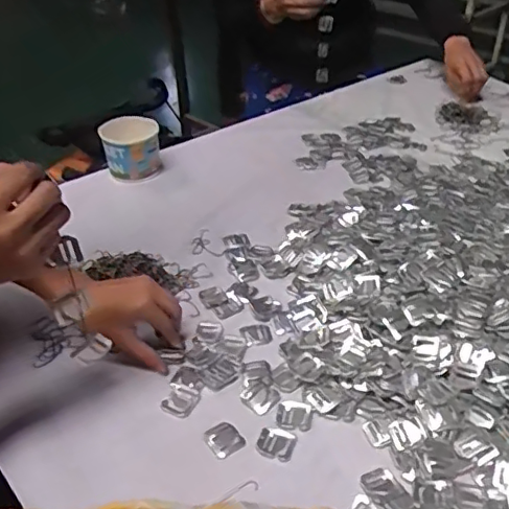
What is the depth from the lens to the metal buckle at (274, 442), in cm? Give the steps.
Edges: (258, 437), (293, 450)
Physical size across the view ≈ 3.6 cm
Size in pixels = sqrt((293 - 258)^2 + (450 - 437)^2) = 37 px
Focal length ≈ 600 px
Depth = focal length * physical size / size in pixels = 600 * 3.6 / 37 = 58.4 cm
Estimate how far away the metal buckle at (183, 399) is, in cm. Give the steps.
Edges: (189, 387), (171, 415)
Physical size across the view ≈ 3.4 cm
Size in pixels = sqrt((189 - 171)^2 + (415 - 387)^2) = 33 px
Depth = focal length * physical size / size in pixels = 600 * 3.4 / 33 = 61.8 cm
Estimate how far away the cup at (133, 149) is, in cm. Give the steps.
Edges: (129, 115), (129, 181)
Physical size across the view ≈ 10.5 cm
Size in pixels = 181 - 115 = 66 px
Depth = focal length * physical size / size in pixels = 600 * 10.5 / 66 = 95.5 cm
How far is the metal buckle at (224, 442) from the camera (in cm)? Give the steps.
Edges: (209, 449), (237, 430)
Physical size across the view ≈ 3.2 cm
Size in pixels = sqrt((237 - 209)^2 + (449 - 430)^2) = 34 px
Depth = focal length * physical size / size in pixels = 600 * 3.2 / 34 = 56.5 cm
